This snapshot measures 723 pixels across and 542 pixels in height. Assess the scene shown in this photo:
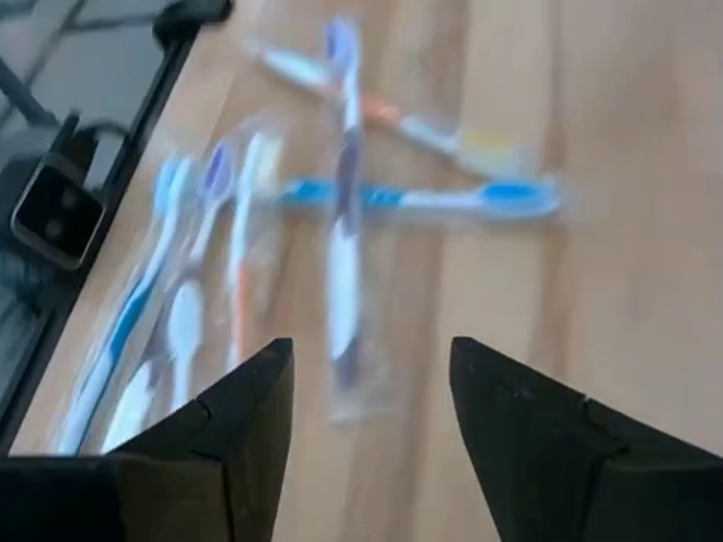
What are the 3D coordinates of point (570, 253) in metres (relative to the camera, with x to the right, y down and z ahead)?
(0.083, -0.007, 0.201)

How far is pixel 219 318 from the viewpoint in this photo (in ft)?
0.718

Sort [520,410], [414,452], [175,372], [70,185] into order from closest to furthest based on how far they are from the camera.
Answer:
[520,410], [414,452], [175,372], [70,185]

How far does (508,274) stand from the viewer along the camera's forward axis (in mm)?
202

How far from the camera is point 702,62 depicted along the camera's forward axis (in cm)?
23.1

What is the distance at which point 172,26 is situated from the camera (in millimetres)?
333

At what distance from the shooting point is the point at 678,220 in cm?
19.8

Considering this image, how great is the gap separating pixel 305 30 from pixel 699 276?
9.86 inches

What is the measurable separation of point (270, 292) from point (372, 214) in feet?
0.196

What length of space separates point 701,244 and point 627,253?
0.026 metres

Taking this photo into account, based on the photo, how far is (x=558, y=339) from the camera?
186mm

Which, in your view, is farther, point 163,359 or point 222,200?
point 222,200

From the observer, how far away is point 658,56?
0.238 m

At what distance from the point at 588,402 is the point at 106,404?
19.7 centimetres

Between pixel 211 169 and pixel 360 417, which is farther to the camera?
pixel 211 169

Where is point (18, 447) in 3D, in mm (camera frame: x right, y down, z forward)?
(-156, 80, 207)

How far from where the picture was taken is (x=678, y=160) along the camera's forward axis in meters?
0.211
